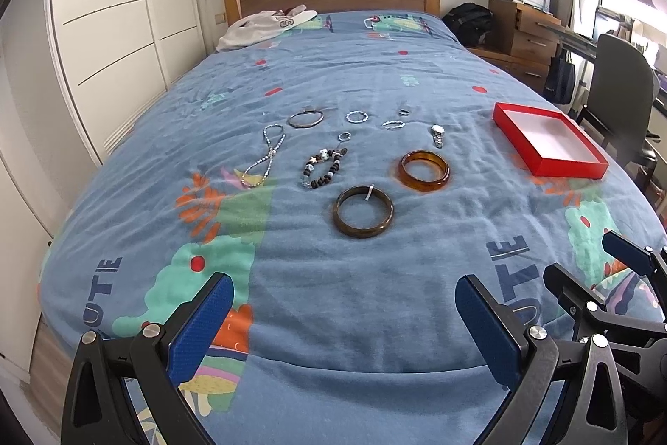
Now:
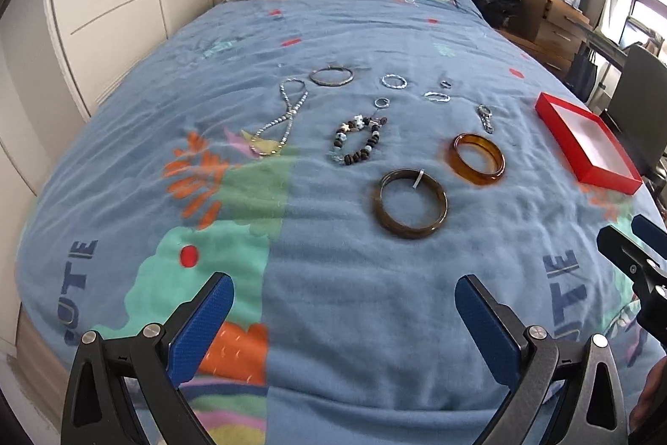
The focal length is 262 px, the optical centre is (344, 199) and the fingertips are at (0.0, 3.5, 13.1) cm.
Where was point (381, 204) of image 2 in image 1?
[338, 215]
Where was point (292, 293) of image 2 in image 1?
[270, 281]
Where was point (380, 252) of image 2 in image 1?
[337, 248]
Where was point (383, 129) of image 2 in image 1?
[344, 157]
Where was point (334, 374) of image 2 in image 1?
[300, 340]
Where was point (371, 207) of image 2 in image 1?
[331, 217]
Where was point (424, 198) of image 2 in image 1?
[374, 207]
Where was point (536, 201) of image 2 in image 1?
[481, 199]
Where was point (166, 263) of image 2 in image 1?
[180, 270]
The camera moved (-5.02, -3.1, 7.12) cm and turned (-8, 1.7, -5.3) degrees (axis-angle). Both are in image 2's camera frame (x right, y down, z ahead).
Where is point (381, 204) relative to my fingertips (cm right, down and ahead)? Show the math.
Match in image 1: (338, 215)
Lens distortion: small
Without the rotation = (338, 215) rotated by (8, -1.7, 5.3) degrees = (330, 177)
Parallax in x = 330 − 381 = -51 px
Pixels from centre = 330 − 344 = -14 px
Depth = (focal length × move right − pixels from centre × move ahead) ÷ parallax = (262 × (-5.02) − (-14) × 7.12) ÷ (-51) = (-1315.24 − (-99.68)) ÷ (-51) = -1215.56 ÷ (-51) = 23.8 cm
Right of the camera = (x − centre x) × depth ÷ focal length = (381 − 344) × 23.8 ÷ 262 = 3.4 cm
Down from the camera = (y − centre y) × depth ÷ focal length = (204 − 199) × 23.8 ÷ 262 = 0.5 cm
Offset = (right, down, depth) − fingertips = (3.4, 0.5, 23.8) − (0.0, 3.5, 13.1) = (3.4, -3.0, 10.7) cm
If I closed now, would that point be between the fingertips? no
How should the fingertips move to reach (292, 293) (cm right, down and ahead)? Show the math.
Match in image 1: (270, 281)
Lens distortion: small
Without the rotation = (270, 281) rotated by (8, -1.7, 5.3) degrees = (259, 236)
Parallax in y = 236 − 293 = -57 px
Pixels from centre = 236 − 199 = 37 px
Depth = (focal length × move down − pixels from centre × move ahead) ÷ parallax = (262 × (-3.1) − 37 × 7.12) ÷ (-57) = (-812.2 − 263.44) ÷ (-57) = -1075.64 ÷ (-57) = 18.9 cm
Right of the camera ≈ -3.9 cm
Down from the camera ≈ 7.2 cm
Offset = (right, down, depth) − fingertips = (-3.9, 7.2, 18.9) − (0.0, 3.5, 13.1) = (-3.9, 3.7, 5.8) cm
If I closed now, would that point be between the fingertips? no
